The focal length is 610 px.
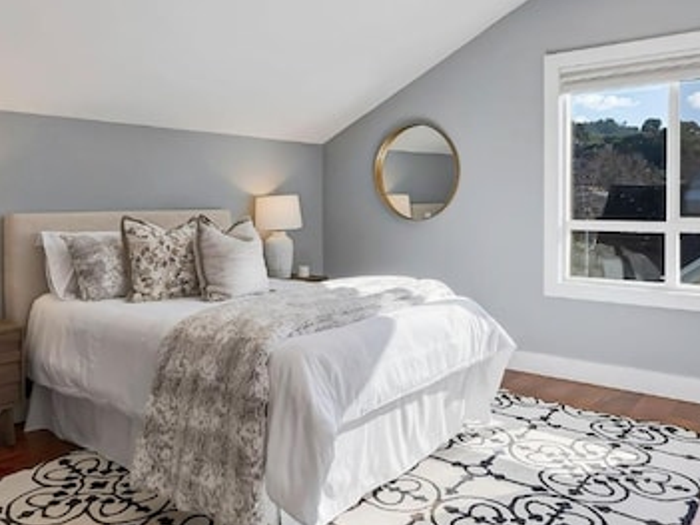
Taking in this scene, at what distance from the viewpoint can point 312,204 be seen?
546cm

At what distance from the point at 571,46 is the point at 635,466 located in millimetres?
2661

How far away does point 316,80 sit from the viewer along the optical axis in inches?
173

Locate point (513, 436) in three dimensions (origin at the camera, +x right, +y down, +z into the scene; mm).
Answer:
(820, 864, 3266)

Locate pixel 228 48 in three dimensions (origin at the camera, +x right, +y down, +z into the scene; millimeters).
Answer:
(-748, -1309, 3611)

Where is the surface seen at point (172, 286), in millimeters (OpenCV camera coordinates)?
(-958, 121, 3275)

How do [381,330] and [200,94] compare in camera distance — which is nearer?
[381,330]

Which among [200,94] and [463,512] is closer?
[463,512]

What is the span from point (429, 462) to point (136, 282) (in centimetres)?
170

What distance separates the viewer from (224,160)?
4.62 meters

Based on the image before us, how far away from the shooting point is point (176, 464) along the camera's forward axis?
2.30 metres

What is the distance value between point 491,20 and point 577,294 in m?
2.02

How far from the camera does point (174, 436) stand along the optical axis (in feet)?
7.64

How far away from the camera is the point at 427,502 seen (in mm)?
2562

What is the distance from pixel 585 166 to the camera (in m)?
4.30

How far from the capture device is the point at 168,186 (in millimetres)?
4208

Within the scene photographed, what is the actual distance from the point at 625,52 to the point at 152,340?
337cm

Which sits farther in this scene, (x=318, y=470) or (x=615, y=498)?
(x=615, y=498)

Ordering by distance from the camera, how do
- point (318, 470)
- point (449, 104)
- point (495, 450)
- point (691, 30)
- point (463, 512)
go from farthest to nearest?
point (449, 104)
point (691, 30)
point (495, 450)
point (463, 512)
point (318, 470)

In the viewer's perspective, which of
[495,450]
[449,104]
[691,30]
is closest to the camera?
[495,450]

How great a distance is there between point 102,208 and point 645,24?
363 centimetres

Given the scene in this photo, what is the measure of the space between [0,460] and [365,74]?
133 inches

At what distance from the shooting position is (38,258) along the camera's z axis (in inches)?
131
